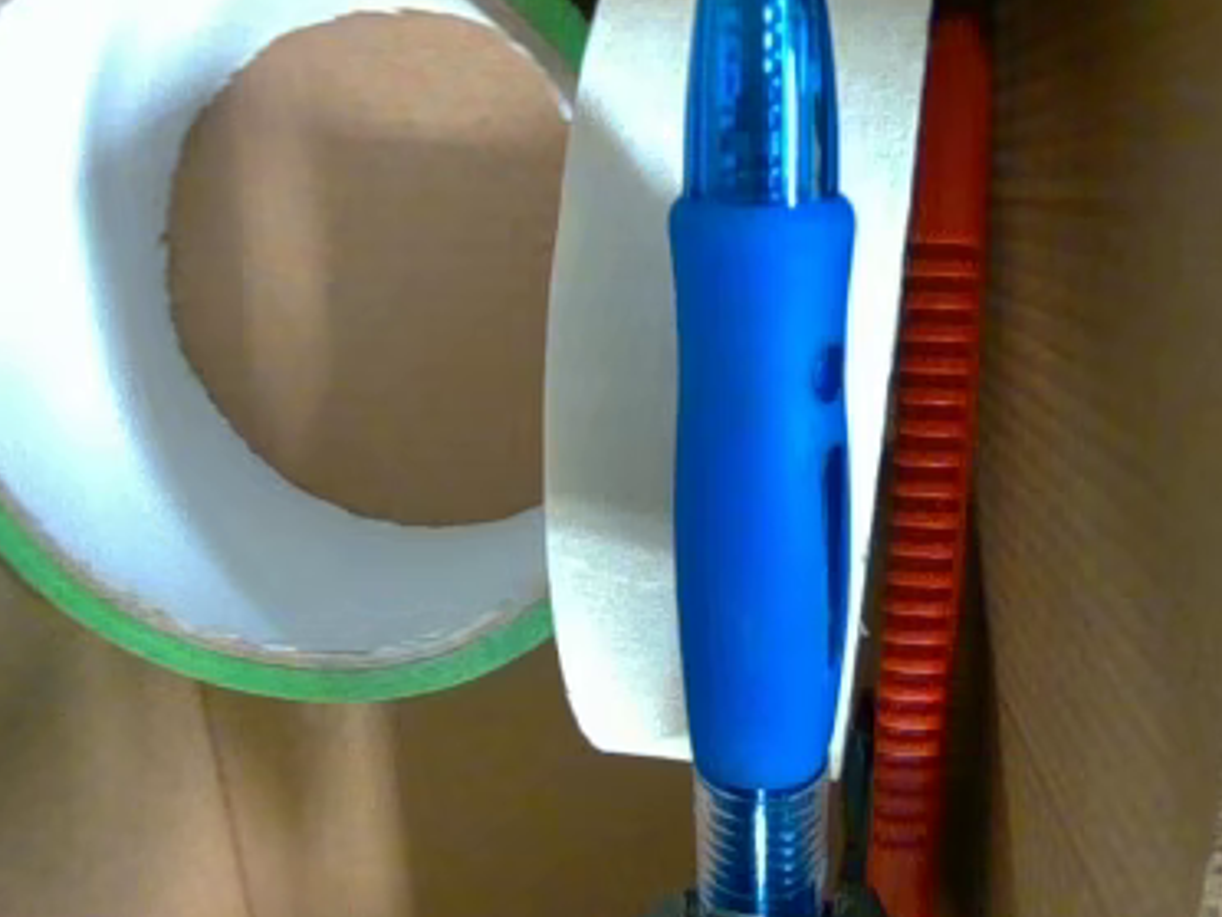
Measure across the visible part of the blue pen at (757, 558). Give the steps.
Actual size ~ 1.1 cm
Endpoints: (678, 558), (845, 558)
Apparent size = 845 - 678 = 167 px
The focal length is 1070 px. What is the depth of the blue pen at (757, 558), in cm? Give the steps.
Distance from the camera = focal length * actual size / apparent size = 1070 * 1.1 / 167 = 7.0 cm
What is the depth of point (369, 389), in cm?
16.8
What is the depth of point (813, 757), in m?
0.076
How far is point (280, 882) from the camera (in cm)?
19.5
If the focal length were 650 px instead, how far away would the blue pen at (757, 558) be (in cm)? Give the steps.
Distance from the camera = focal length * actual size / apparent size = 650 * 1.1 / 167 = 4.3 cm
